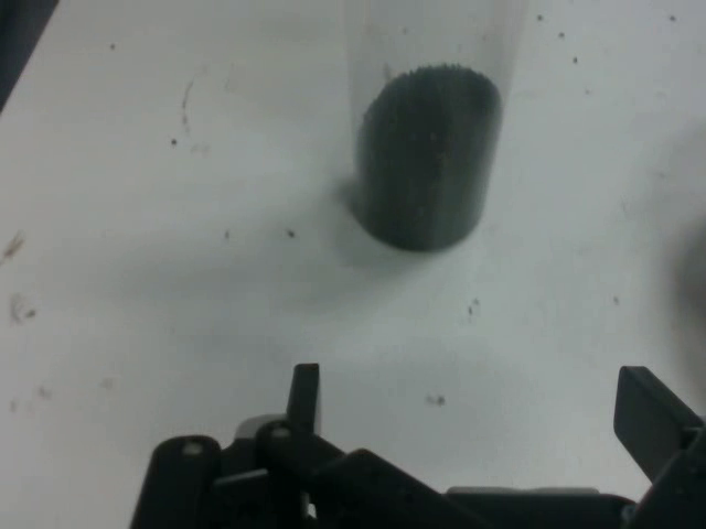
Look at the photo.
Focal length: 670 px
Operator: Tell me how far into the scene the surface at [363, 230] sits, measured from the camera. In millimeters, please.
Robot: The surface at [363, 230] sits about 330mm away.
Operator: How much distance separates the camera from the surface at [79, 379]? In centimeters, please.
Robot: 29.0cm from the camera.
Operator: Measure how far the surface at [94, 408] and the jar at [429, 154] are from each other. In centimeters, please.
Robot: approx 17.6cm
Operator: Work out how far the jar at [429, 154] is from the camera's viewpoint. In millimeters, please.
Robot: About 274mm from the camera.
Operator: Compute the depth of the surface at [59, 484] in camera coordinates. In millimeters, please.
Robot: Depth: 265mm.
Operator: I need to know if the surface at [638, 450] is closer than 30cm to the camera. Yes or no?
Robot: yes
